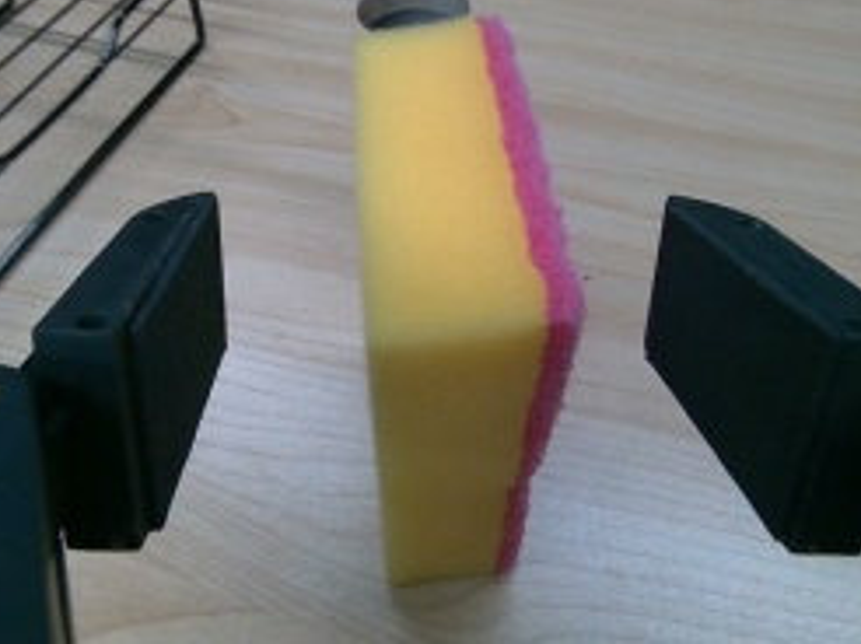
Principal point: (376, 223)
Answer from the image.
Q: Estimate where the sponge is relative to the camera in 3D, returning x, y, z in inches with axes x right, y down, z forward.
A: (0.5, 0.4, 4.0)
